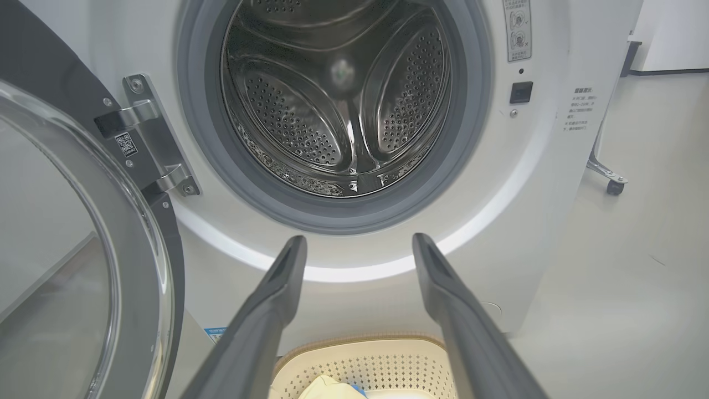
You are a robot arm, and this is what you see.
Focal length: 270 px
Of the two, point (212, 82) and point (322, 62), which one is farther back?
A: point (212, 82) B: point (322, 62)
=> B
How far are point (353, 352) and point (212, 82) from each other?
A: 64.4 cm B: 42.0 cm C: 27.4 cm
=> B
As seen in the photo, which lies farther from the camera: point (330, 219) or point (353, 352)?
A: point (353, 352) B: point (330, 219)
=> A
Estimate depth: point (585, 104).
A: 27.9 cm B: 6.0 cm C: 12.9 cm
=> A
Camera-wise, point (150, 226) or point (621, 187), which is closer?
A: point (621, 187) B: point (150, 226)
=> B
